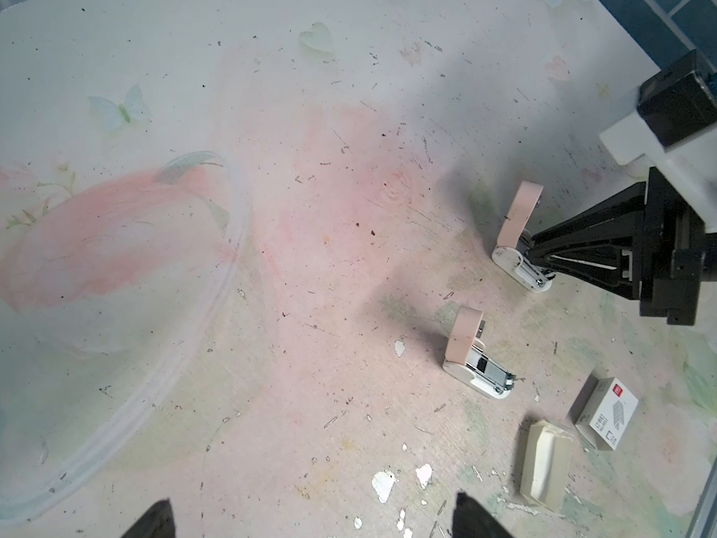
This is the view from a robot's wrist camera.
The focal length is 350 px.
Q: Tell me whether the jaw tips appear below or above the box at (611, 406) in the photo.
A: below
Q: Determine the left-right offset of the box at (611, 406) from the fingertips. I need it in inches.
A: right by 10.8
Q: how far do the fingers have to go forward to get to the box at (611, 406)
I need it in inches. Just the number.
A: 7.1
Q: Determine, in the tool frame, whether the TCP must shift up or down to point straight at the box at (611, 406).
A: down
